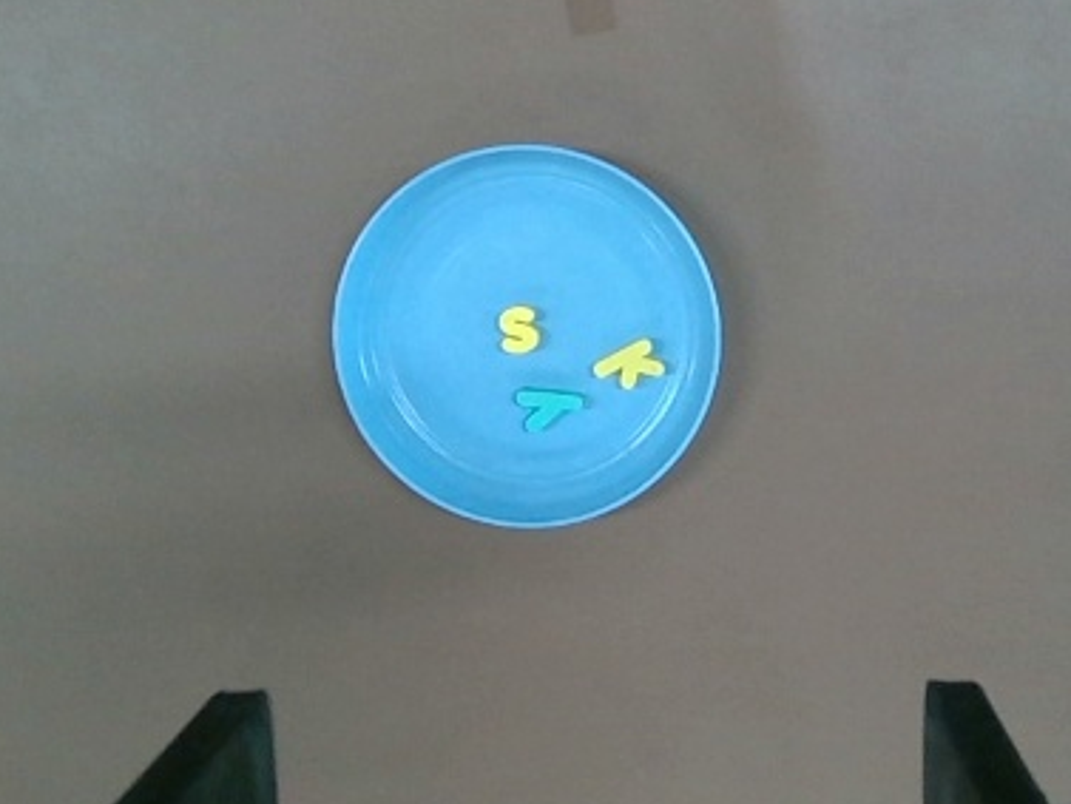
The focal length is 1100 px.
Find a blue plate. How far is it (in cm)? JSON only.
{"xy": [529, 313], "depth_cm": 57.7}
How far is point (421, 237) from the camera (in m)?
0.569
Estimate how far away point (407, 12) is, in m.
0.566
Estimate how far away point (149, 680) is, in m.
0.609
